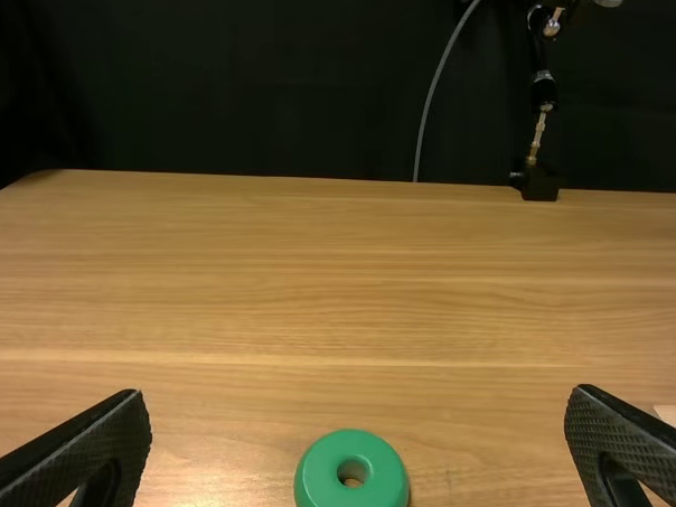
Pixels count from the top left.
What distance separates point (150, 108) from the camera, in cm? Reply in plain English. The distance between the lens and point (150, 108) is 65.0 cm.
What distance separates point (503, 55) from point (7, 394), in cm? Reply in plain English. Point (7, 394) lies at a distance from point (503, 55) of about 66.7 cm.
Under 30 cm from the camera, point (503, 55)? Nope.
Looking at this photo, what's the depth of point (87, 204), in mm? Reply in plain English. The distance between the lens and point (87, 204) is 512 mm.
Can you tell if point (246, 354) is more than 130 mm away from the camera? Yep.
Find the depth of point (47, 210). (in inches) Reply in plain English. The camera is separated from point (47, 210) by 19.4 in.
